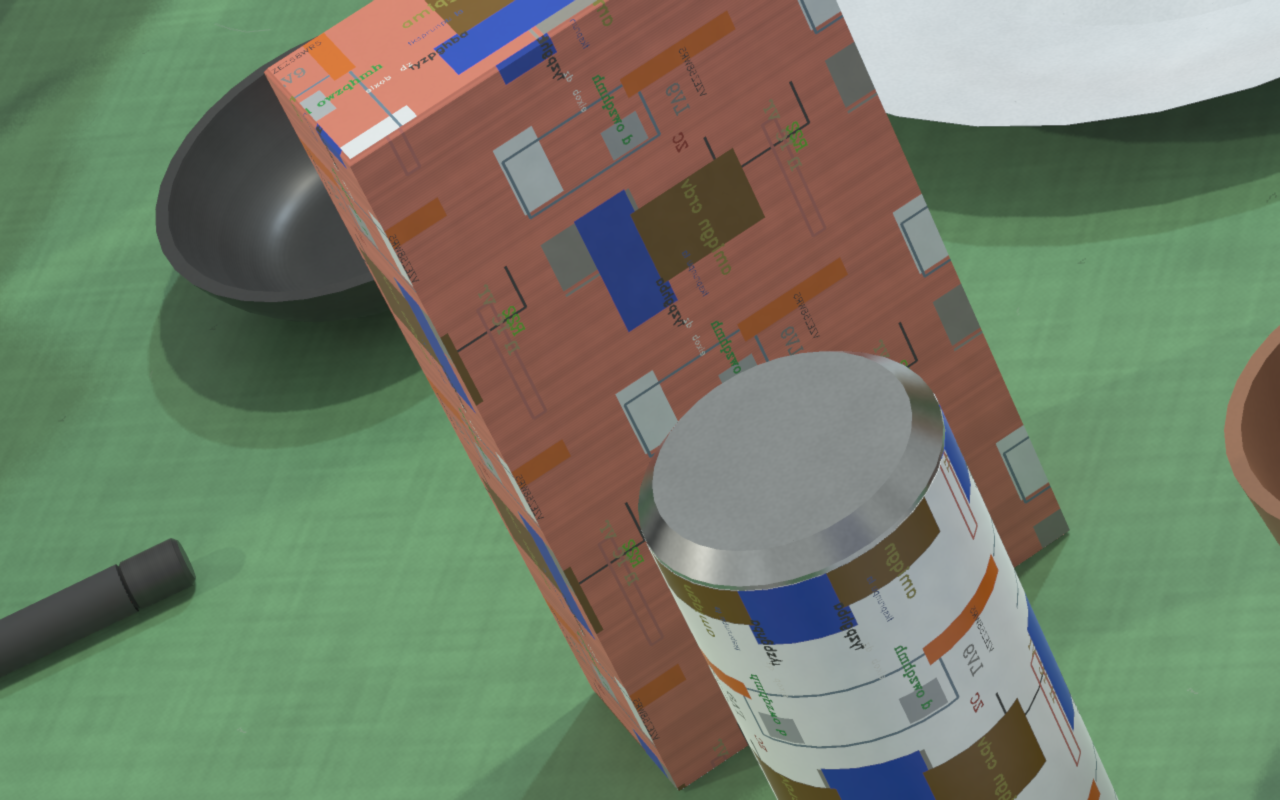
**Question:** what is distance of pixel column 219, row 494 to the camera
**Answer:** The camera is 119.3 centimeters from pixel column 219, row 494.

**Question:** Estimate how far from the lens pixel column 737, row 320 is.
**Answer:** 103.1 centimeters from the camera.

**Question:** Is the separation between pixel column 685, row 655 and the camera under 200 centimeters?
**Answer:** Yes

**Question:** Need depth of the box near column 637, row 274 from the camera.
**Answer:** It's roughly 101.6 centimeters from the lens.

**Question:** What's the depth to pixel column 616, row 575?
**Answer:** I'd estimate 104.7 centimeters.

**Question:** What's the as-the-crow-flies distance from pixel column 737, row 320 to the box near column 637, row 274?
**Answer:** About 2.5 centimeters, straight-line.

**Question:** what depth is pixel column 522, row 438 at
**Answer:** I'd say 102.2 centimeters.

